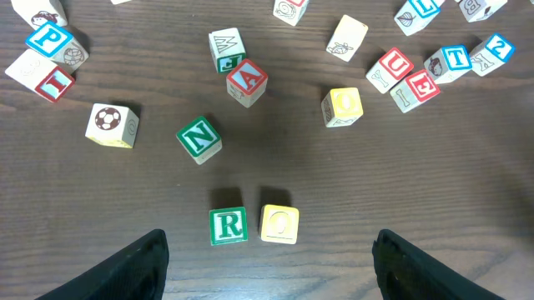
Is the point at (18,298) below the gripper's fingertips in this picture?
yes
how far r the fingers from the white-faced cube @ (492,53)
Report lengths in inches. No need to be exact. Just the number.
14
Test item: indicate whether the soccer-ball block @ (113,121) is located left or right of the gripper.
left
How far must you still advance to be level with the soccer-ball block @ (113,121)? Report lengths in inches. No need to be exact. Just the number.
6
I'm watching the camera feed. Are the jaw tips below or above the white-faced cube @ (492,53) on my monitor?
below
